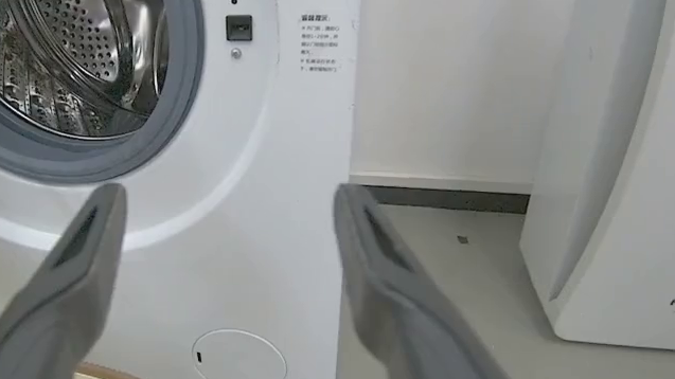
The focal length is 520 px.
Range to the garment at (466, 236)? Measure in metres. I can't see the garment here.
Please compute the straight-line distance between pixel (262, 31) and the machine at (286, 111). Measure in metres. They're about 0.070 m apart.
